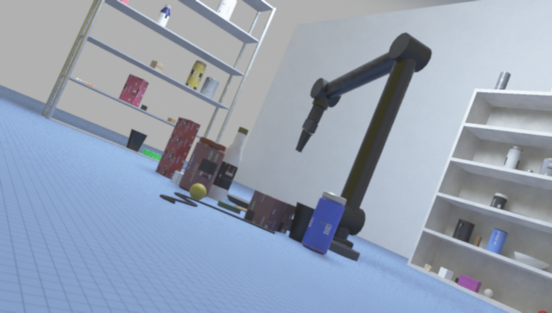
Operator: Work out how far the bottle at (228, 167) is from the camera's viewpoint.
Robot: I'd estimate 1.31 meters.
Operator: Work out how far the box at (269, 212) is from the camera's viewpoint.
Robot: I'd estimate 1.06 meters.
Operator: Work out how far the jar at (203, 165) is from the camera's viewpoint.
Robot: I'd estimate 1.20 meters.
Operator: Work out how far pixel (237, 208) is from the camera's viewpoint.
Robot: I'd estimate 1.16 meters.
